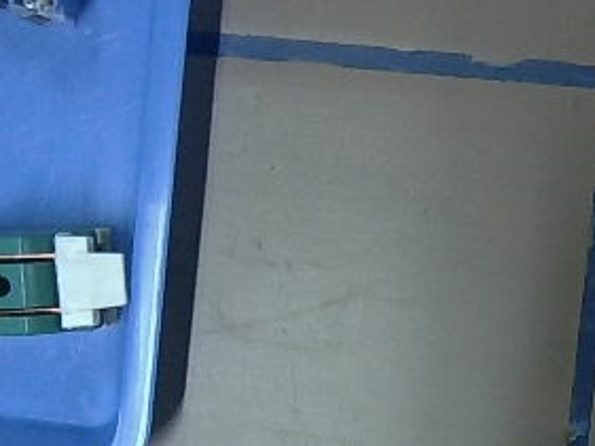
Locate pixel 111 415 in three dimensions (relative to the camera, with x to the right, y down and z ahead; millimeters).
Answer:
(-86, 89, 463)

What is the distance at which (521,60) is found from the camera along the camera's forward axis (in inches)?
16.96

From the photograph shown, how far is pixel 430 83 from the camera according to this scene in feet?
1.435

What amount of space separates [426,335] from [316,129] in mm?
104

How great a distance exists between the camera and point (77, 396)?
46.6cm

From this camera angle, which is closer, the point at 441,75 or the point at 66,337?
the point at 441,75

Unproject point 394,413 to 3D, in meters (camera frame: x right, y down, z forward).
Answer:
(0.044, 0.087, 0.444)

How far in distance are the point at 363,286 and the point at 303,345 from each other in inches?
1.53

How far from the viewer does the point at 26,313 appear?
0.427 metres

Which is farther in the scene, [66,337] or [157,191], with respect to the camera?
[66,337]

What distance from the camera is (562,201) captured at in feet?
1.408

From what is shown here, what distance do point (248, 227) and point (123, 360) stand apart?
80 mm

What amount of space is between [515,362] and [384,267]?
74 millimetres

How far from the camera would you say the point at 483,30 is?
17.06 inches

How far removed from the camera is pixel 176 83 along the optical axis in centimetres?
42.9

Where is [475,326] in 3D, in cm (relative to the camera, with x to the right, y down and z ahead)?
(8.0, 4.6, 43.7)

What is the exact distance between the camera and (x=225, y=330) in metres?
0.456

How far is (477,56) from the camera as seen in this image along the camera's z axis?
43.4cm

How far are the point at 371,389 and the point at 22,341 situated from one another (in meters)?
0.162

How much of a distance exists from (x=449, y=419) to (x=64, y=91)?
0.743ft
